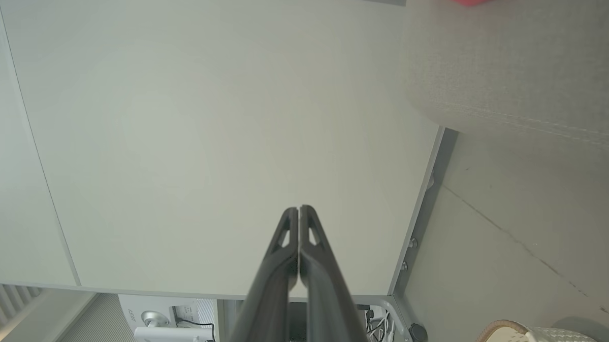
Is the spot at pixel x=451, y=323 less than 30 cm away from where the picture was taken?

nope

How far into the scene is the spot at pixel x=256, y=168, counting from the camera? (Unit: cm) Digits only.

72.3

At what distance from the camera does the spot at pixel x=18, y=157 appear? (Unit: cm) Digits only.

64.0

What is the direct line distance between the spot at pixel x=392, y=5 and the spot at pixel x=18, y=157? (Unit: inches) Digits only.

43.0

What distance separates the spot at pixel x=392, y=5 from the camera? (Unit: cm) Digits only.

61.7

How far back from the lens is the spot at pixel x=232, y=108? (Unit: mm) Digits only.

662

